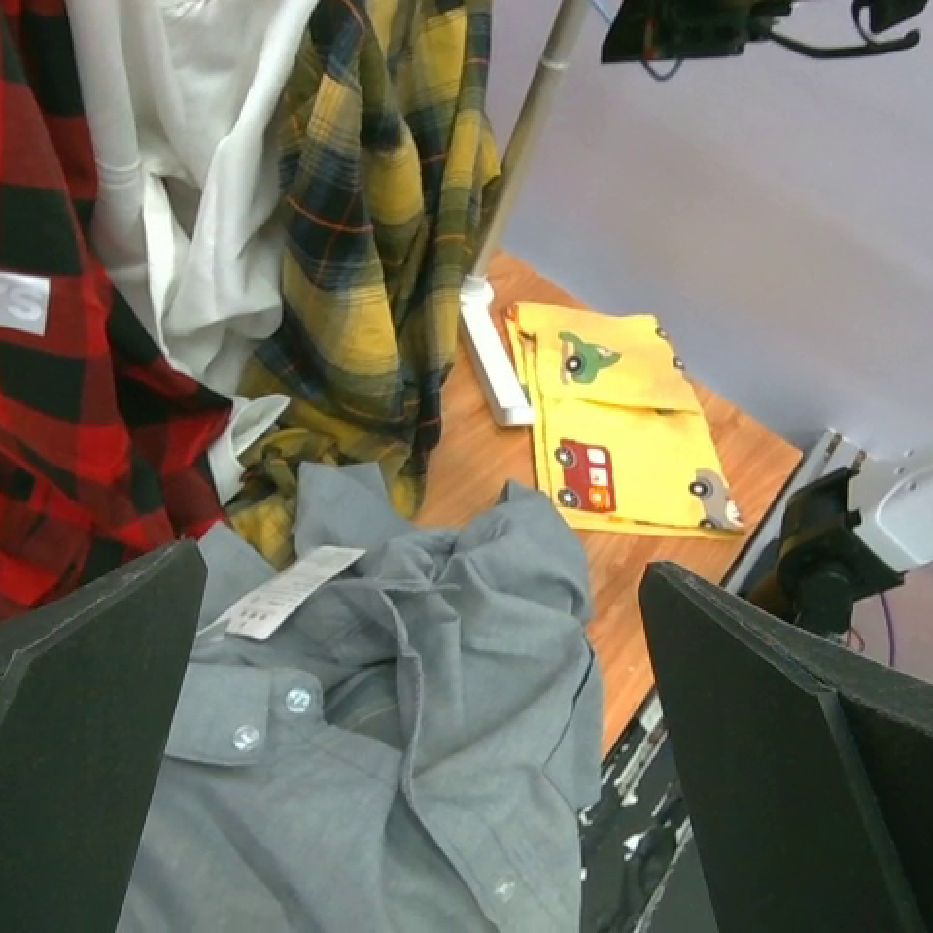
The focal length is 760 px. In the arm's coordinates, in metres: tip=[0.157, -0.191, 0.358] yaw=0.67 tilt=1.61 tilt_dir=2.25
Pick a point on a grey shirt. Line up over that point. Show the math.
Grey shirt: at (381, 766)
Where the gripper would land: (292, 878)
Error right in the image ≈ 0.032 m
Error up in the image ≈ 0.046 m
Image right, in the arm's axes = (cos(yaw), sin(yaw)) = (cos(0.67), sin(0.67)) = (0.784, 0.621)
Image up, in the arm's axes = (-sin(yaw), cos(yaw)) = (-0.621, 0.784)
Move = error right × image right + error up × image up = 0.032 × (0.784, 0.621) + 0.046 × (-0.621, 0.784) = (-0.003, 0.056) m
Goal = tip + move = (0.157, -0.191) + (-0.003, 0.056) = (0.154, -0.135) m
Distance to move = √((-0.003)² + 0.056²) = 0.056 m
Lined up before moving (within 0.02 m)? 0.056 ≥ 0.02, so no
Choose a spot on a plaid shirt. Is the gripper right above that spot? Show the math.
Plaid shirt: at (74, 438)
Where the gripper would land: (292, 878)
Error right in the image ≈ -0.136 m
Error up in the image ≈ 0.168 m
Image right, in the arm's axes = (cos(yaw), sin(yaw)) = (cos(0.67), sin(0.67)) = (0.784, 0.621)
Image up, in the arm's axes = (-sin(yaw), cos(yaw)) = (-0.621, 0.784)
Move = error right × image right + error up × image up = -0.136 × (0.784, 0.621) + 0.168 × (-0.621, 0.784) = (-0.211, 0.047) m
Goal = tip + move = (0.157, -0.191) + (-0.211, 0.047) = (-0.054, -0.144) m
Distance to move = √((-0.211)² + 0.047²) = 0.216 m
Lined up (within 0.02 m)? 0.216 ≥ 0.02, so no
